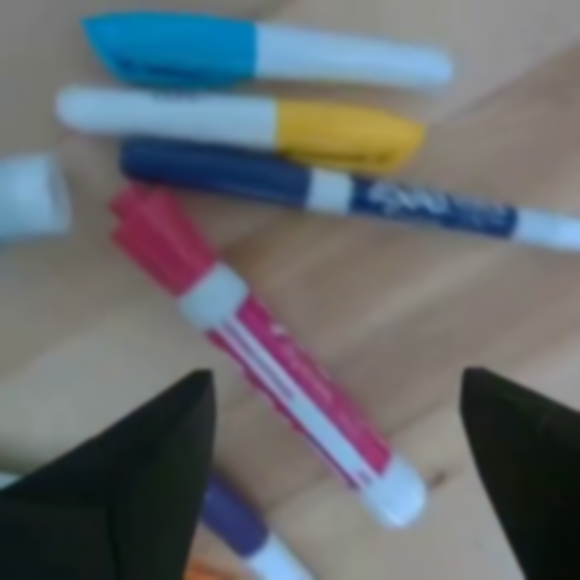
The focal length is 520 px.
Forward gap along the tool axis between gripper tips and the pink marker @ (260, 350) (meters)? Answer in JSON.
{"result_m": 0.024}
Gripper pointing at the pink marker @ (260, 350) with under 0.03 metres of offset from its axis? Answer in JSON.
{"result": true}
